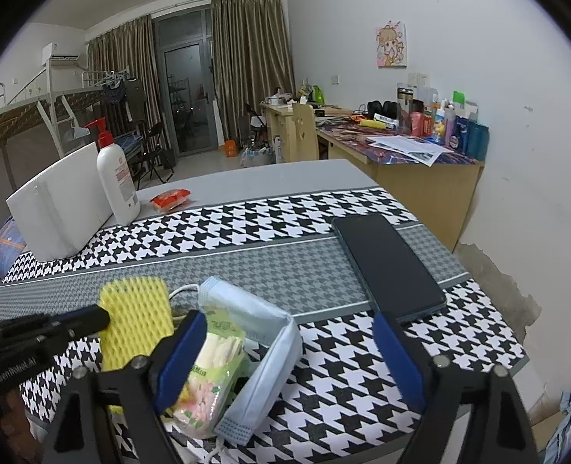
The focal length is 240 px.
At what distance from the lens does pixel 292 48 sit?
110.01 inches

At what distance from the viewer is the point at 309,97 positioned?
2.439m

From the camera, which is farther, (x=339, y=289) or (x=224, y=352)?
(x=339, y=289)

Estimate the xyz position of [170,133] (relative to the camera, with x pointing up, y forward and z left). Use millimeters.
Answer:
(1644, 3311, 1877)

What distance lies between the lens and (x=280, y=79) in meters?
3.077

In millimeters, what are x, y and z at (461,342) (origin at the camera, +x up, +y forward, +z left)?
(-95, 150, -157)

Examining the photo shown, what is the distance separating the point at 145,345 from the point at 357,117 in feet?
4.153

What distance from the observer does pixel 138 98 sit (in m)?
2.547

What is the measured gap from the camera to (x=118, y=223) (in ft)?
1.207

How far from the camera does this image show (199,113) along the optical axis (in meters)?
3.294

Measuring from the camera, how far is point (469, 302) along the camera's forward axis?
0.184 metres

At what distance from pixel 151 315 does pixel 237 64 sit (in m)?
3.775

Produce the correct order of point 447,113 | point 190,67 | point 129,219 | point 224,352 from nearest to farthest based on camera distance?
point 224,352 < point 129,219 < point 447,113 < point 190,67

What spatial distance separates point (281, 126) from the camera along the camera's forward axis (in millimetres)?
1852

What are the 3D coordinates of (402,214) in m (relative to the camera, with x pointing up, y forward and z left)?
(0.028, 0.325, -0.176)

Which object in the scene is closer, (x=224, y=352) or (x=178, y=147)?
(x=224, y=352)

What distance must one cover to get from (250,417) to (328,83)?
8.191ft

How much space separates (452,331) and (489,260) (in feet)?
2.839

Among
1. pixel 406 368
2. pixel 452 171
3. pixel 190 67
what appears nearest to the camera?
pixel 406 368

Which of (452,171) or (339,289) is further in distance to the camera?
(452,171)

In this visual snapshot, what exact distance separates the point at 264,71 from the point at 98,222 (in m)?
3.576

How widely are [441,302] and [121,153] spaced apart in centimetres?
49.5

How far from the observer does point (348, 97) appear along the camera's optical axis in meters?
1.682
